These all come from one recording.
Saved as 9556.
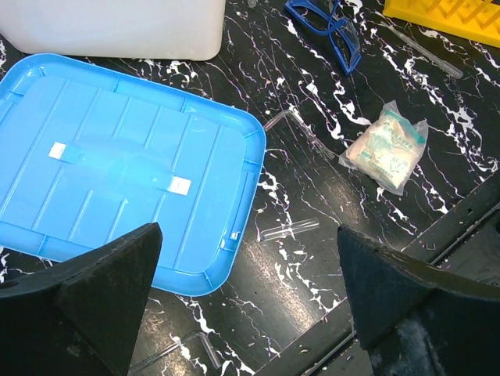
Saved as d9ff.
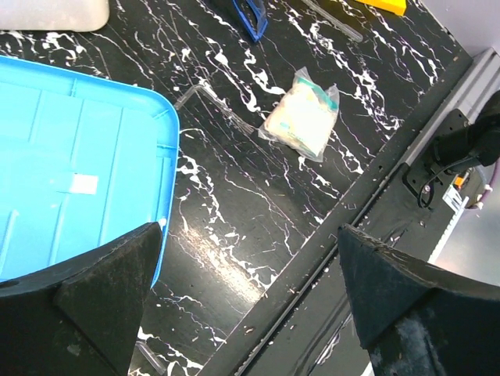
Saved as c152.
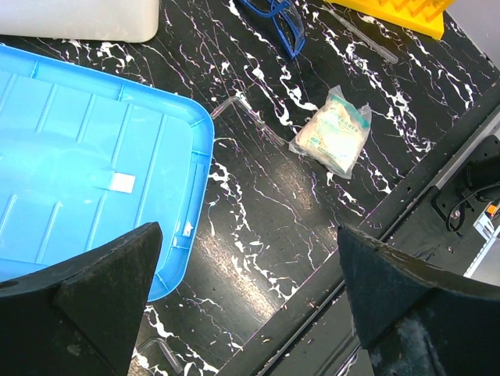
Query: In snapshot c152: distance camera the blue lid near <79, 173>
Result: About 33 cm
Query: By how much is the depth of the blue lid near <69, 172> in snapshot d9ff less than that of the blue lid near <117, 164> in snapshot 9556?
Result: 6 cm
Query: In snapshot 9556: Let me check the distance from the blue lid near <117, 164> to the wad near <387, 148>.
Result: About 34 cm
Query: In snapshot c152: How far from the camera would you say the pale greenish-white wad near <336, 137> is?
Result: About 41 cm
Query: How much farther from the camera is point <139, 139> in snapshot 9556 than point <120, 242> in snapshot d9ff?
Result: 27 cm
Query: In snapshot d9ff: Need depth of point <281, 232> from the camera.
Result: About 39 cm
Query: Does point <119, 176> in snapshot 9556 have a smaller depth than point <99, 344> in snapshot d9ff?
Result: No
